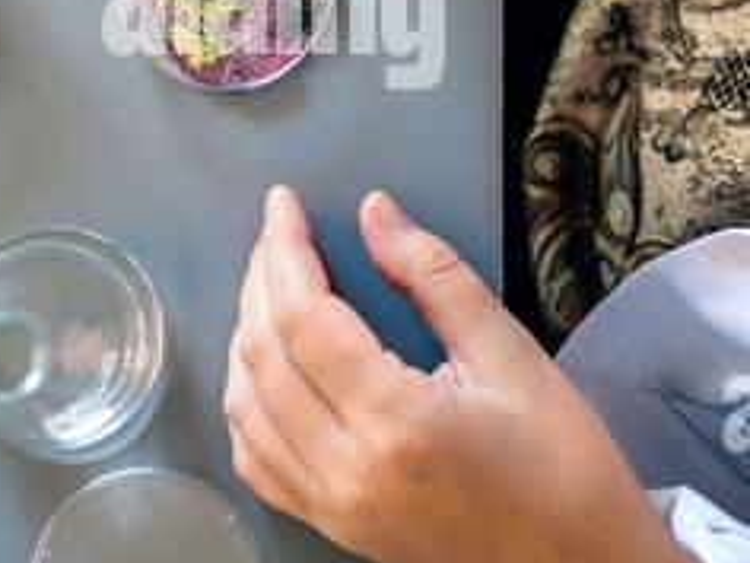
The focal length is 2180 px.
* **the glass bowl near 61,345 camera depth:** 0.644 metres
